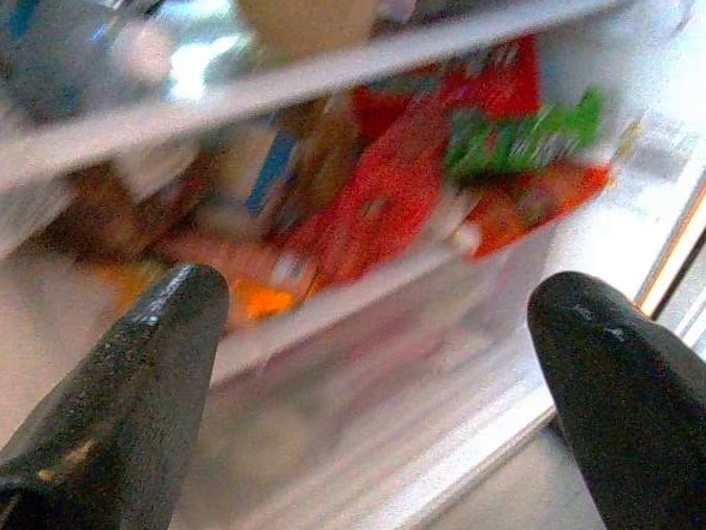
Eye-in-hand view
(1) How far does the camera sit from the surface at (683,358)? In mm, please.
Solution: around 68 mm
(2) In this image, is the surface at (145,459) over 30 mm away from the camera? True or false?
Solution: true
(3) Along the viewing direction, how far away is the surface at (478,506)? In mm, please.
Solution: around 656 mm
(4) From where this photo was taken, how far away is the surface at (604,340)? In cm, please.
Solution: around 7.8 cm
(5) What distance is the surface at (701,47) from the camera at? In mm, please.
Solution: around 447 mm
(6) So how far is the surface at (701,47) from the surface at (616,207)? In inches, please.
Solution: around 6.9 in
